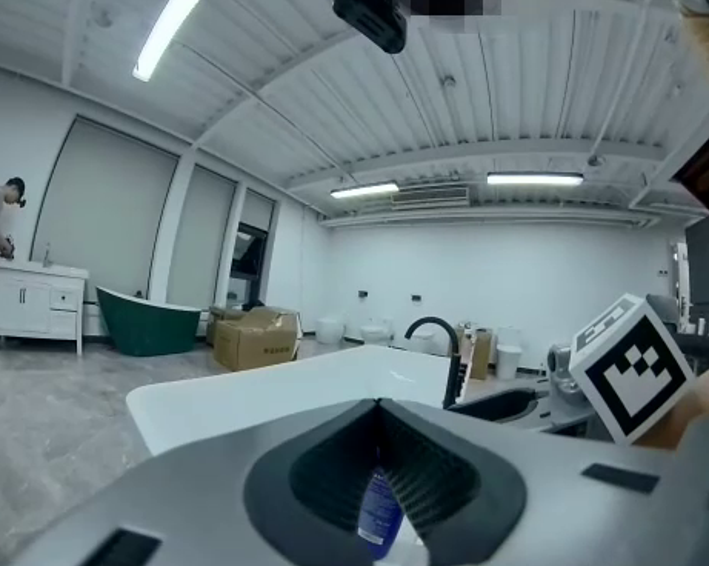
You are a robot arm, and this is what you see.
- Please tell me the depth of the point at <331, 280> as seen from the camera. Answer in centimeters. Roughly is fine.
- 515 cm.
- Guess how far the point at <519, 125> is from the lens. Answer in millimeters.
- 1853 mm.
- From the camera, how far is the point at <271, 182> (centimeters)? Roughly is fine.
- 376 cm.
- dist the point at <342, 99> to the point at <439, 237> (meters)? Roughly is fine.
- 2.79 m.
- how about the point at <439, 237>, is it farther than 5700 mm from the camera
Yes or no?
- No.
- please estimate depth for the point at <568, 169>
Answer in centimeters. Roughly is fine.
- 217 cm.
